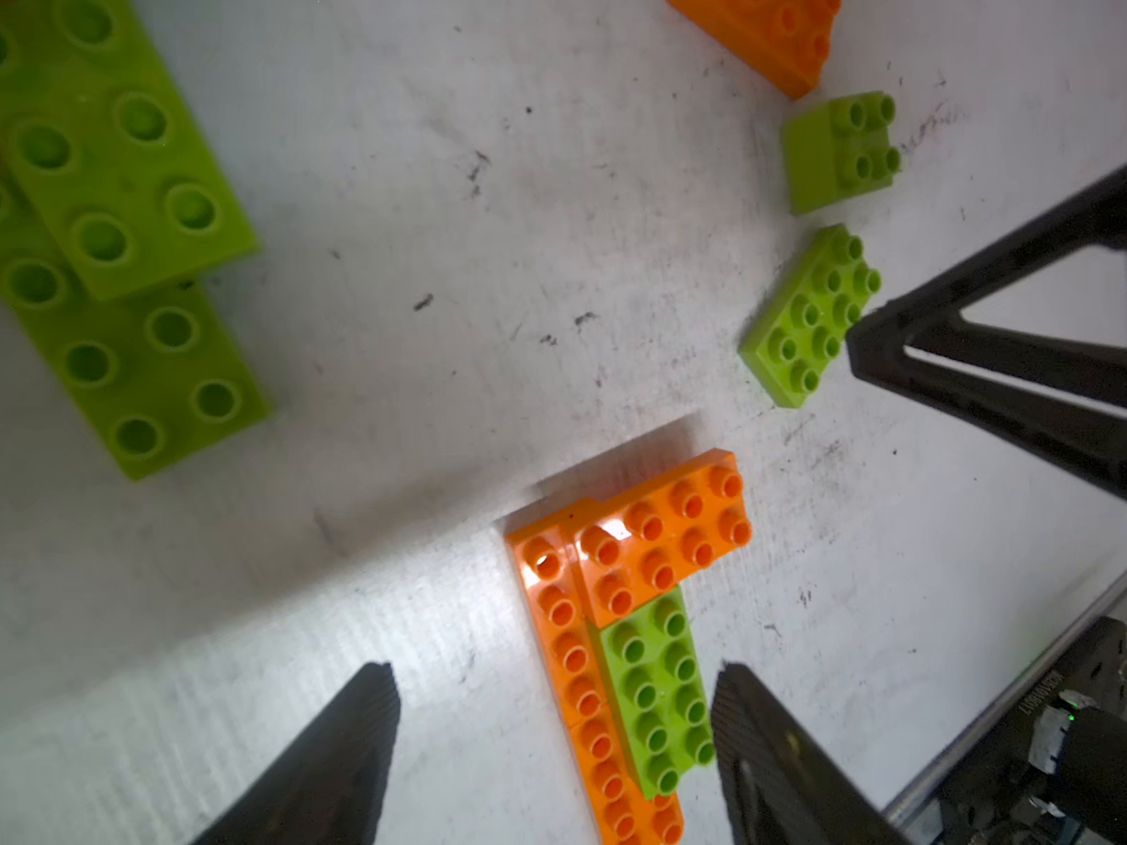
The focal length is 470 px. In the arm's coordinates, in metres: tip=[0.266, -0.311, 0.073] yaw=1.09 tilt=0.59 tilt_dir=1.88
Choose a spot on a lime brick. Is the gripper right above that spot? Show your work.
Lime brick: pixel (645, 646)
Where the gripper would land: (476, 584)
Offset right in the image ≈ 0.045 m
Offset up in the image ≈ -0.018 m
Image right, in the arm's axes = (cos(yaw), sin(yaw)) = (cos(1.09), sin(1.09)) = (0.462, 0.887)
Image up, in the arm's axes = (-sin(yaw), cos(yaw)) = (-0.887, 0.462)
Move = offset right × image right + offset up × image up = 0.045 × (0.462, 0.887) + (-0.018) × (-0.887, 0.462) = (0.037, 0.032) m
Goal = tip + move = (0.266, -0.311) + (0.037, 0.032) = (0.303, -0.279) m
Distance to move = √(0.037² + 0.032²) = 0.049 m
Lined up (within 0.02 m)? 0.049 ≥ 0.02, so no
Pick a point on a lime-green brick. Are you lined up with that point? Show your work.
Lime-green brick: pixel (58, 72)
Where the gripper would land: (476, 584)
Offset right in the image ≈ -0.083 m
Offset up in the image ≈ 0.109 m
Image right, in the arm's axes = (cos(yaw), sin(yaw)) = (cos(1.09), sin(1.09)) = (0.462, 0.887)
Image up, in the arm's axes = (-sin(yaw), cos(yaw)) = (-0.887, 0.462)
Move = offset right × image right + offset up × image up = -0.083 × (0.462, 0.887) + 0.109 × (-0.887, 0.462) = (-0.135, -0.023) m
Goal = tip + move = (0.266, -0.311) + (-0.135, -0.023) = (0.131, -0.334) m
Distance to move = √((-0.135)² + (-0.023)²) = 0.137 m
Lined up (within 0.02 m)? 0.137 ≥ 0.02, so no
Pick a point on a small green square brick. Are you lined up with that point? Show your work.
Small green square brick: pixel (842, 160)
Where the gripper would land: (476, 584)
Offset right in the image ≈ 0.123 m
Offset up in the image ≈ 0.130 m
Image right, in the arm's axes = (cos(yaw), sin(yaw)) = (cos(1.09), sin(1.09)) = (0.462, 0.887)
Image up, in the arm's axes = (-sin(yaw), cos(yaw)) = (-0.887, 0.462)
Move = offset right × image right + offset up × image up = 0.123 × (0.462, 0.887) + 0.130 × (-0.887, 0.462) = (-0.058, 0.169) m
Goal = tip + move = (0.266, -0.311) + (-0.058, 0.169) = (0.208, -0.142) m
Distance to move = √((-0.058)² + 0.169²) = 0.179 m
Lined up (within 0.02 m)? 0.179 ≥ 0.02, so no
